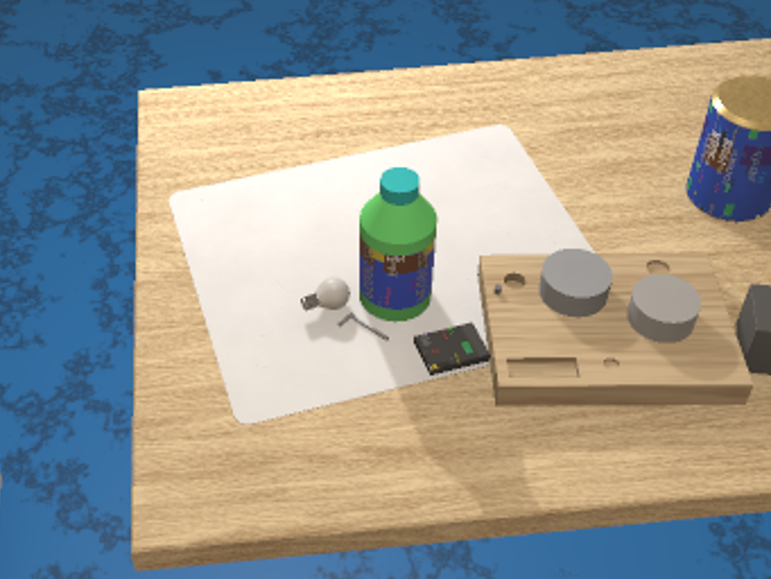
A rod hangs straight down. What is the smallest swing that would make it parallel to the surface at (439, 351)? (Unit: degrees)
89°.

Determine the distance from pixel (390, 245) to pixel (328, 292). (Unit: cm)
8.0 cm.

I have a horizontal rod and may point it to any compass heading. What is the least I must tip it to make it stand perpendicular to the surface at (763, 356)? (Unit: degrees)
0°.

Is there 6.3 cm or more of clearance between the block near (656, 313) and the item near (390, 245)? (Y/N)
N.

